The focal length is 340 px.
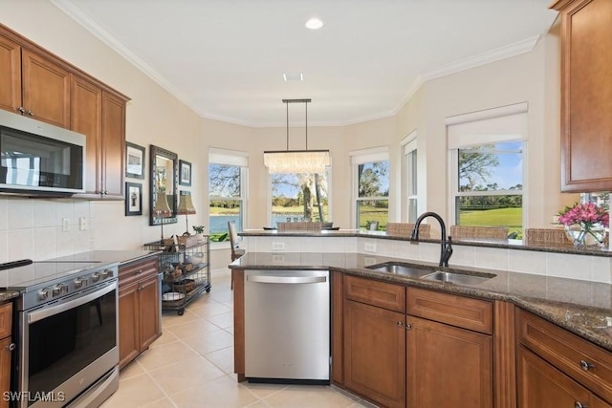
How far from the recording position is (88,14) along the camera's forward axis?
2826 mm

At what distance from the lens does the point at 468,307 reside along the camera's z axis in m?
1.74

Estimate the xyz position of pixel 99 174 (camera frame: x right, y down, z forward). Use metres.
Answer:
(-1.64, -0.24, 2.74)

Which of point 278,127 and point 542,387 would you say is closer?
point 542,387

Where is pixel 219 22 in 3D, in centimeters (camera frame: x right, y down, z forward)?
(-74, -156, 295)

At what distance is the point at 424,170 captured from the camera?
424 cm

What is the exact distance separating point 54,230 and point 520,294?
3.08 m

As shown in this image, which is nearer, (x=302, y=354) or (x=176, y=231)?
(x=302, y=354)

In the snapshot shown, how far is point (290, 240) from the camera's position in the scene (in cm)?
308

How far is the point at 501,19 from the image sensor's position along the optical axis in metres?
2.96

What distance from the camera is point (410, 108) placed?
485 centimetres

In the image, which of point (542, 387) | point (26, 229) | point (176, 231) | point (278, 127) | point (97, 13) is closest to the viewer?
point (542, 387)

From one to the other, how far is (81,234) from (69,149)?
2.92ft

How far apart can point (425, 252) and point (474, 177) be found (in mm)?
1787

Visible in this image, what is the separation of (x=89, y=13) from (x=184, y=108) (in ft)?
7.47

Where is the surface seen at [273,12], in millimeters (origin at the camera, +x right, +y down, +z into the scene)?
(-270, -1565, 2811)

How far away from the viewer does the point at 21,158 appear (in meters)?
1.96

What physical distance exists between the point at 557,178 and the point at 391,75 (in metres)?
2.13

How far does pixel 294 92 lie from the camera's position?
15.8ft

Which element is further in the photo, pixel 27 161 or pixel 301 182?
pixel 301 182

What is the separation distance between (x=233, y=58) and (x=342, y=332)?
9.73 feet

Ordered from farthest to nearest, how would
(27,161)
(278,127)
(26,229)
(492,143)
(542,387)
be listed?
(278,127)
(492,143)
(26,229)
(27,161)
(542,387)

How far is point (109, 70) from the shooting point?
3283 mm
